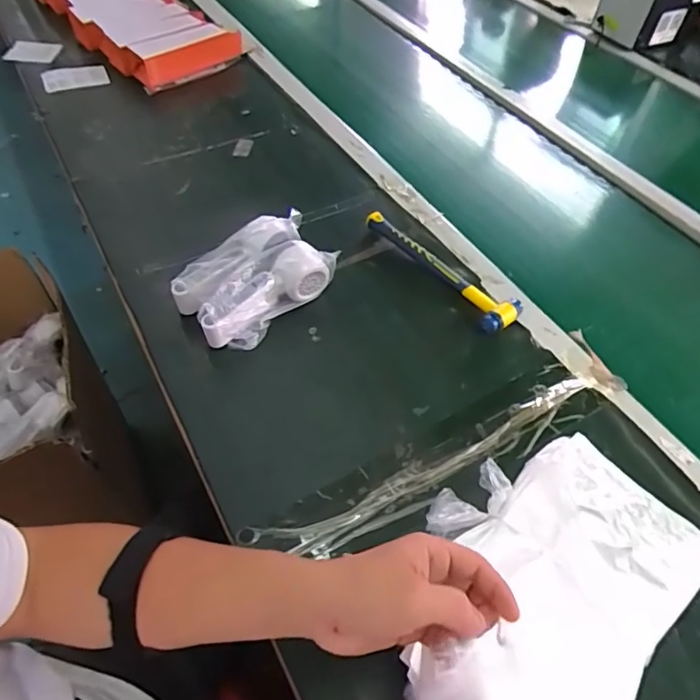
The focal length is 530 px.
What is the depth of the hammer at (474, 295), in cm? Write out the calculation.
Edge pixels: (365, 220), (518, 317)
Actual span across the view ≈ 23.6 cm
Span in pixels = √((518 − 365)² + (317 − 220)²) = 181 px
Distance from the camera = focal length × actual span ÷ span in pixels = 530 × 23.6 ÷ 181 = 69.1 cm
